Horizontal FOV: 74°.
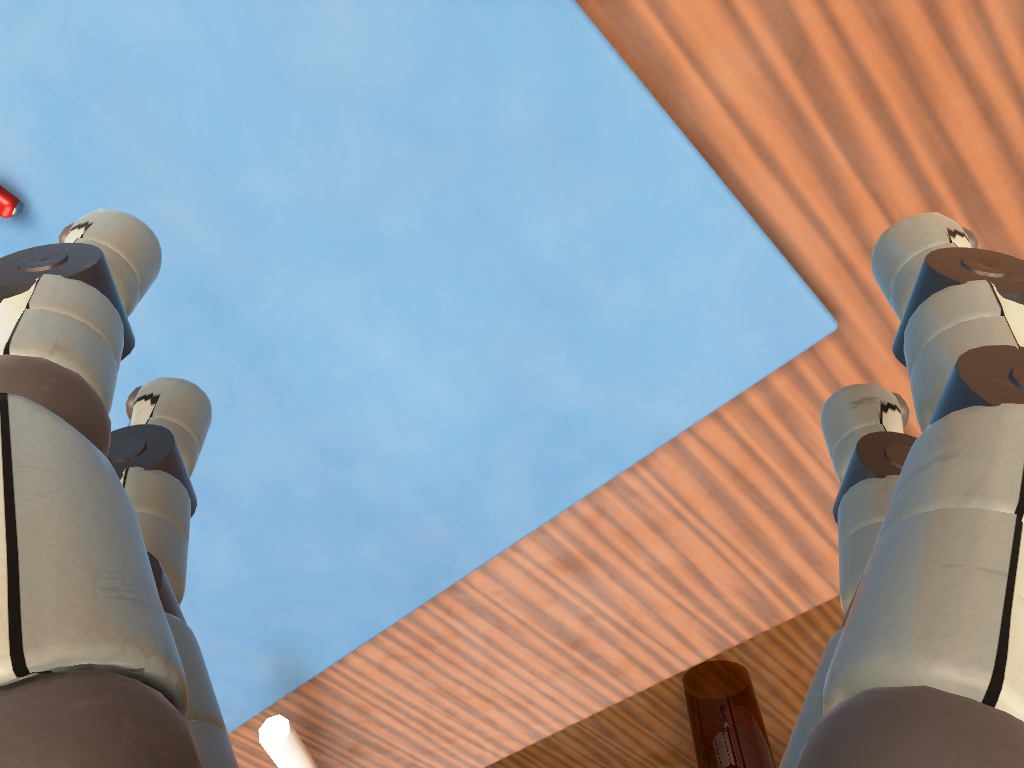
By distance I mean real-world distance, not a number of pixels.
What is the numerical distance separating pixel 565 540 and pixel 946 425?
0.41m

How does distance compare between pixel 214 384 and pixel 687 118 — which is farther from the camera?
pixel 214 384

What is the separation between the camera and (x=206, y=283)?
35.7cm

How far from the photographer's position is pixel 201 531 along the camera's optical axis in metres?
0.46

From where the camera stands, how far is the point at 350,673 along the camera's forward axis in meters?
0.57

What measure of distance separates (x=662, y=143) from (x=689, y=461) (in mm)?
202

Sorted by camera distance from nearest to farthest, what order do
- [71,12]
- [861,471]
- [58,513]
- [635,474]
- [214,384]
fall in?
[58,513]
[861,471]
[71,12]
[214,384]
[635,474]

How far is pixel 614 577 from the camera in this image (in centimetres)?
48.9

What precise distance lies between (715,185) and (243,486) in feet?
1.11

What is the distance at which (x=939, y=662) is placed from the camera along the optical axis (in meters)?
0.05

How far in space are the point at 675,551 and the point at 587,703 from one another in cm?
19.8

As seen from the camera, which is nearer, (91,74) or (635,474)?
(91,74)

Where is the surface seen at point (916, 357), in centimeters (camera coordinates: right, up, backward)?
(5.5, 0.4, -9.2)

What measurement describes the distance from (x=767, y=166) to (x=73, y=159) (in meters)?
0.33

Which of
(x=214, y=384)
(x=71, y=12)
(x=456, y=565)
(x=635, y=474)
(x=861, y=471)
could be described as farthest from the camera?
(x=456, y=565)

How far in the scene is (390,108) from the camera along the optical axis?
12.00 inches

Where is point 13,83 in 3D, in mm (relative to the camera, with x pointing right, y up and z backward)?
(-225, 136, -304)

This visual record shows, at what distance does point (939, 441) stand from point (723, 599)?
0.47 metres

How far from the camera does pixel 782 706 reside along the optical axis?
1.03m

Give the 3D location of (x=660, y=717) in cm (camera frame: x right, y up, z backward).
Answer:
(23.3, -52.3, -105.5)

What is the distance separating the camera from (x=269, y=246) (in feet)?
1.13

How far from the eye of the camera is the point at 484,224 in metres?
0.33
